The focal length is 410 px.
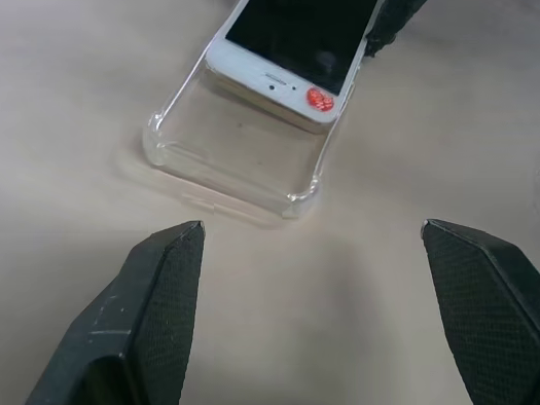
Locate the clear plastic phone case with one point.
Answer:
[238, 147]

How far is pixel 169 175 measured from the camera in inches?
4.99

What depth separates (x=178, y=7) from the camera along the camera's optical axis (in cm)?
16.1

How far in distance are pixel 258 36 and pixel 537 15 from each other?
7.25 inches

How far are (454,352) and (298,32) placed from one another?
0.124 meters

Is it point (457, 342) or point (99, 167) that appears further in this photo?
point (99, 167)

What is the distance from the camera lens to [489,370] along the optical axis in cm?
6.8

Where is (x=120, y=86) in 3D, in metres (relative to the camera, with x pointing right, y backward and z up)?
(-0.049, -0.137, 0.038)

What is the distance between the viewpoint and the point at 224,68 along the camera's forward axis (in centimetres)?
14.0

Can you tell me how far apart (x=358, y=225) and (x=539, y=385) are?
8.0cm

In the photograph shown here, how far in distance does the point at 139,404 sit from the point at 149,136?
0.292ft

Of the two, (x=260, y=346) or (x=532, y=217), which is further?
(x=532, y=217)

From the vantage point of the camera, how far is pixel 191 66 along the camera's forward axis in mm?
149

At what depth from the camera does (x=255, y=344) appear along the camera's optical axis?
10.6 cm

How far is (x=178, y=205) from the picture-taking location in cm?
12.3

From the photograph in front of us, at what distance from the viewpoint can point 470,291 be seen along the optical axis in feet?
0.248

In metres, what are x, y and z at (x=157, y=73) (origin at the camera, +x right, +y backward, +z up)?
(-0.039, -0.144, 0.045)

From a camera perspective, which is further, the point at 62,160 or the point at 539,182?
the point at 539,182
